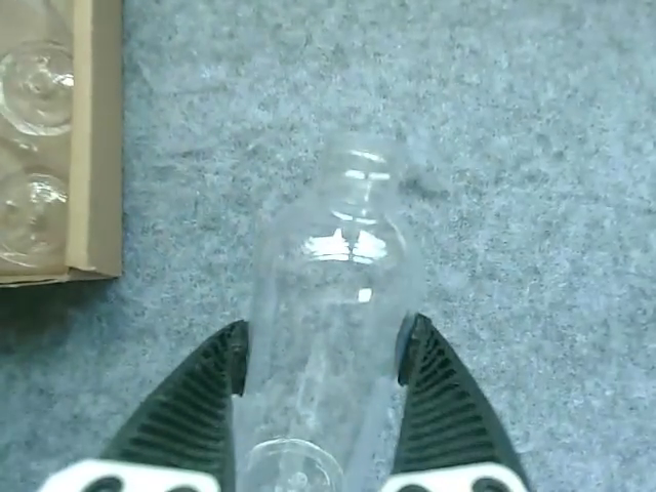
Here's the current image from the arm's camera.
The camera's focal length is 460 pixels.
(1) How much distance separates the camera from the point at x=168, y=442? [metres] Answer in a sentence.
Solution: From the viewpoint of this photo, the point at x=168, y=442 is 0.08 meters away.
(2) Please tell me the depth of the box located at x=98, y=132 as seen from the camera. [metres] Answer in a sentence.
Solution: The distance from the camera to the box located at x=98, y=132 comes out to 0.14 meters.
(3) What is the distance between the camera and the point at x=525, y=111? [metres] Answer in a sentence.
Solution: The distance from the camera to the point at x=525, y=111 is 0.20 meters.
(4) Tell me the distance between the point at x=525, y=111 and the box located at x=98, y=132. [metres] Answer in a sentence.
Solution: The 3D distance between the point at x=525, y=111 and the box located at x=98, y=132 comes to 0.17 meters.
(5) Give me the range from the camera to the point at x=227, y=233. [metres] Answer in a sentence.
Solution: The z-distance from the camera to the point at x=227, y=233 is 0.18 meters.
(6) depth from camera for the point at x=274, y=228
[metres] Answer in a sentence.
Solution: The distance between the lens and the point at x=274, y=228 is 0.18 meters.
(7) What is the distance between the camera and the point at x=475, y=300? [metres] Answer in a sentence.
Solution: The point at x=475, y=300 appears at a camera distance of 0.19 meters.
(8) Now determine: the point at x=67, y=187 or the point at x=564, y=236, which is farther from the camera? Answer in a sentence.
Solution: Of the point at x=67, y=187 and the point at x=564, y=236, the camera is farther from the point at x=564, y=236.
